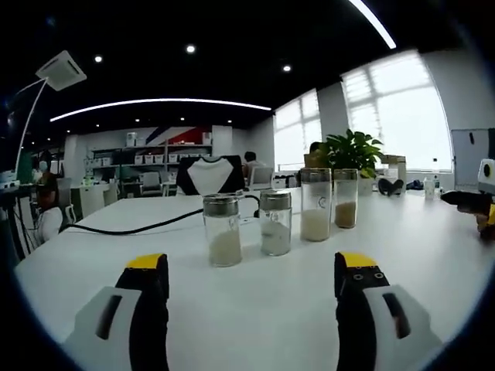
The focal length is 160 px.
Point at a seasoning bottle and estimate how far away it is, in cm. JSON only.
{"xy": [275, 202], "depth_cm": 20.8}
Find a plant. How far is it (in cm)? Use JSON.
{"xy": [351, 151], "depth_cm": 74.4}
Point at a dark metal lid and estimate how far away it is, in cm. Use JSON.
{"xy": [310, 174], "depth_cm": 24.4}
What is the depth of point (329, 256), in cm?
19.3
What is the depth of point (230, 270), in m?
0.17
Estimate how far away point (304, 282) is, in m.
0.14
